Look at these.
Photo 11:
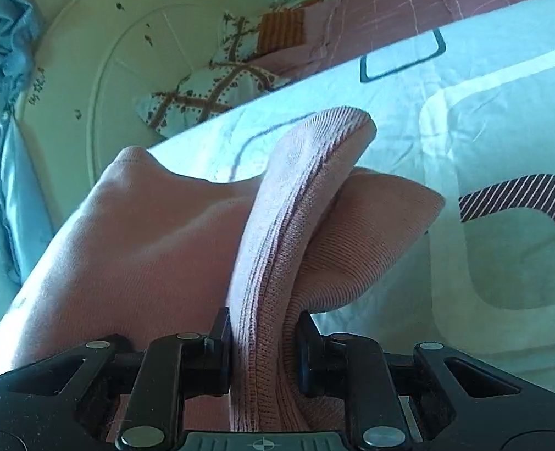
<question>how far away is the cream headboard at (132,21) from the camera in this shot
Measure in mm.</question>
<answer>about 1208 mm</answer>
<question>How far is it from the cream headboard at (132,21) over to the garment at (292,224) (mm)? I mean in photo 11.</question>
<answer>about 1384 mm</answer>
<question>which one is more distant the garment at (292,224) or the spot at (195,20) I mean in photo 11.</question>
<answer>the spot at (195,20)</answer>
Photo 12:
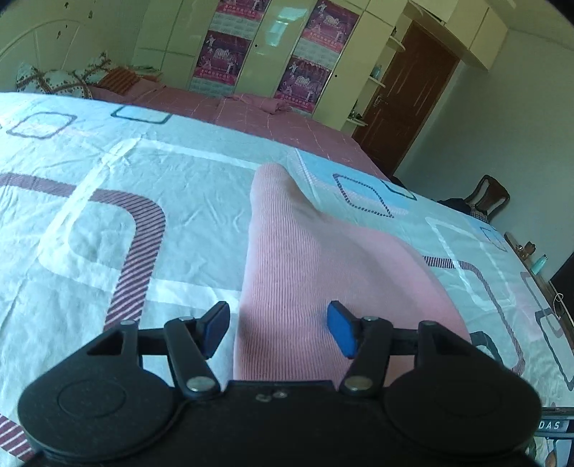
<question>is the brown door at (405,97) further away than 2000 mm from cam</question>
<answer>yes</answer>
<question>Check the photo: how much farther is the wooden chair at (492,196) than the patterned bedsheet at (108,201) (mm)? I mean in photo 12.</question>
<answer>about 1649 mm</answer>
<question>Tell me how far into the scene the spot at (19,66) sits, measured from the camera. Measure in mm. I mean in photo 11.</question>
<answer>about 812 mm</answer>
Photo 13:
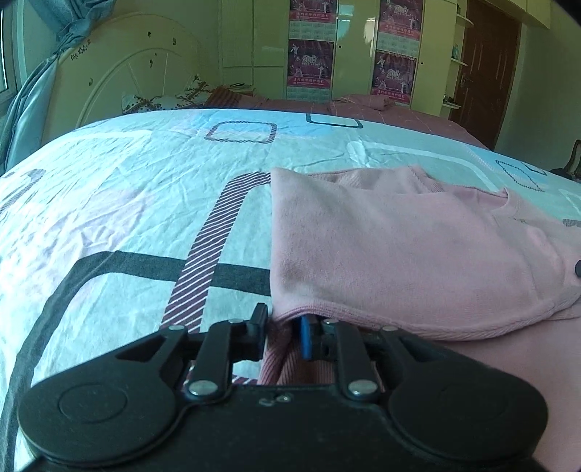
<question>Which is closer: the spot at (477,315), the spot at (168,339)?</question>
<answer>the spot at (168,339)</answer>
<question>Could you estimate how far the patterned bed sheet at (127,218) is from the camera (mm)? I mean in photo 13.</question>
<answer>about 224 mm</answer>
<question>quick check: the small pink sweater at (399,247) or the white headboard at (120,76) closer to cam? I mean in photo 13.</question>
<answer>the small pink sweater</answer>
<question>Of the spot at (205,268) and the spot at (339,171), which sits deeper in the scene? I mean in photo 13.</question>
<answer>the spot at (339,171)</answer>
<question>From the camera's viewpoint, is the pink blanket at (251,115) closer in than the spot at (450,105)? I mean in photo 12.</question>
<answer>yes</answer>
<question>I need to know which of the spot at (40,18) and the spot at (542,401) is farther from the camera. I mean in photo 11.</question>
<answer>the spot at (40,18)</answer>
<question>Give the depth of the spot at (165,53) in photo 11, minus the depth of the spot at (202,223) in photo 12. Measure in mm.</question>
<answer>1059 mm</answer>
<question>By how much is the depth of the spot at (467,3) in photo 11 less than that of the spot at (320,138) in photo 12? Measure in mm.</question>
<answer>574 mm</answer>
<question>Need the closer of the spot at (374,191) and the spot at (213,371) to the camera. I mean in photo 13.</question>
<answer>the spot at (213,371)</answer>
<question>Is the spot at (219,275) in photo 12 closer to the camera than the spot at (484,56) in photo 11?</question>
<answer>yes</answer>
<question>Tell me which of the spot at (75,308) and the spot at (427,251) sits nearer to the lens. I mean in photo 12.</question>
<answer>the spot at (75,308)</answer>
